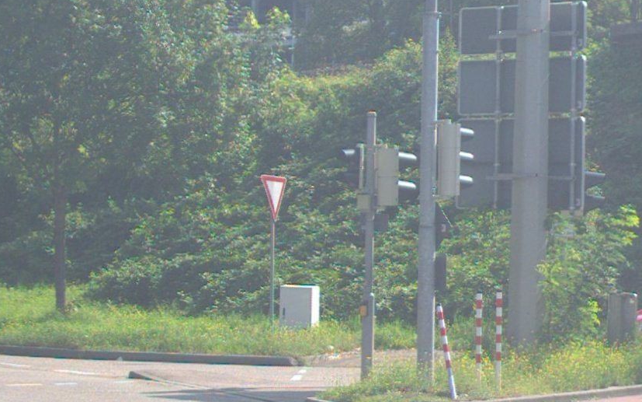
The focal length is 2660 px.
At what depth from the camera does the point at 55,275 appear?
201ft

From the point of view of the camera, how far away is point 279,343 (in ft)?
142

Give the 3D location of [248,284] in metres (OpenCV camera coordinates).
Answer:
(-1.37, 1.54, 49.86)

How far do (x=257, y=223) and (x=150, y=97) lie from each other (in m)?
4.87

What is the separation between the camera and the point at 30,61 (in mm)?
49212

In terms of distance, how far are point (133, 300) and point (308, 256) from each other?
4633 mm

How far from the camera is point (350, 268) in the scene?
4902 centimetres

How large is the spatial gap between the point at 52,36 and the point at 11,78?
1110 mm

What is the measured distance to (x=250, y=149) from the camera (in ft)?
169

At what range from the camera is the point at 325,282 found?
4826 centimetres

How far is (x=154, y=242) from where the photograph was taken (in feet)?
184

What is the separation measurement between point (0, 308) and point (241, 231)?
211 inches

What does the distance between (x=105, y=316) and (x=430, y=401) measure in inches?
882

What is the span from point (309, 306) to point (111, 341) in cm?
338

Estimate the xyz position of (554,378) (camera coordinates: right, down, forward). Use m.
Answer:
(2.77, 2.08, 31.46)

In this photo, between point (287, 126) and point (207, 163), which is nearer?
point (207, 163)

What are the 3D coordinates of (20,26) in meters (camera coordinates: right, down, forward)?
(-5.56, -3.19, 49.54)

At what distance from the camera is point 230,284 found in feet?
163

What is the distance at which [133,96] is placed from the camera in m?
49.4
